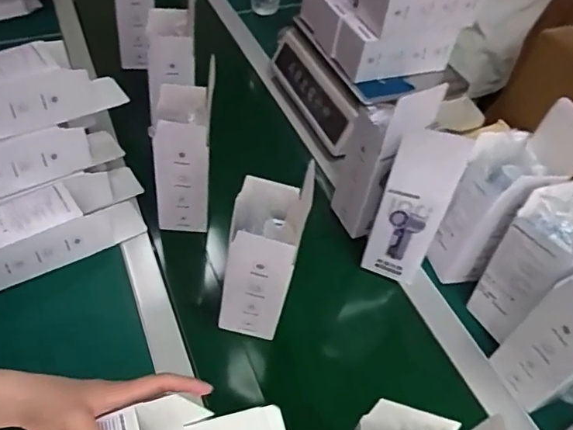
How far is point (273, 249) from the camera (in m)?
0.53
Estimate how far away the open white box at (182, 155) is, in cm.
68.8
